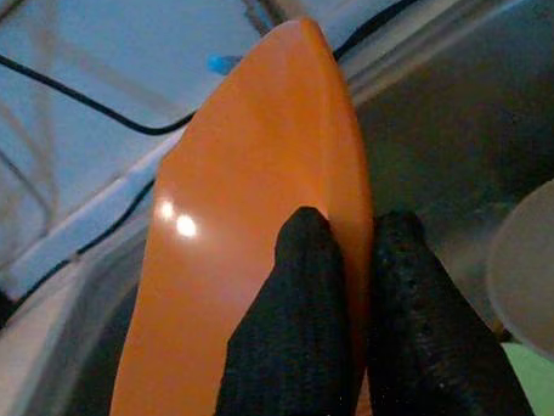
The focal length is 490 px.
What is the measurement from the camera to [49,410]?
0.322 m

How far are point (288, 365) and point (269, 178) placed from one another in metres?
0.110

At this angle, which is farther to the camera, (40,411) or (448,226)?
(448,226)

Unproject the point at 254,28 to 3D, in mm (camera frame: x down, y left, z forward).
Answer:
(-150, 18, 403)

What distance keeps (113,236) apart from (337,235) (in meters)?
0.434

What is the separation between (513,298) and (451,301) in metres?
0.281

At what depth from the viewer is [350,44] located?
0.410m

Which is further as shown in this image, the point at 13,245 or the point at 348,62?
the point at 13,245

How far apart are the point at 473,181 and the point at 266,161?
10.59 inches

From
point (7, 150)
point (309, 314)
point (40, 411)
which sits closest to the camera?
point (309, 314)

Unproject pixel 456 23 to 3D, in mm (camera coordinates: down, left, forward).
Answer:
(-131, -127, 330)

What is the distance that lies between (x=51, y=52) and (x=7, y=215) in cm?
17.9

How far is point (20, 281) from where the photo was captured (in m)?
0.522

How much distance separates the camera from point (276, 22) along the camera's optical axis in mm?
364

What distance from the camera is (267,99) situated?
6.09 inches

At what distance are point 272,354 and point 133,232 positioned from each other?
1.358ft

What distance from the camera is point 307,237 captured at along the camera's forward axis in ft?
0.258

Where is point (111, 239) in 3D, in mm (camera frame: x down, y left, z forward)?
(30, 159, 483)

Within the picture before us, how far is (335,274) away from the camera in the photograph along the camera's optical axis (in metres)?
0.073

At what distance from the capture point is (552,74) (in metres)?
0.318

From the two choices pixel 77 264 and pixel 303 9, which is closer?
pixel 303 9

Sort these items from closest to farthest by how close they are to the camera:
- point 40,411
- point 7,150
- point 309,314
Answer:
point 309,314 → point 40,411 → point 7,150

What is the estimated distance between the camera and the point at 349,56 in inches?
16.10
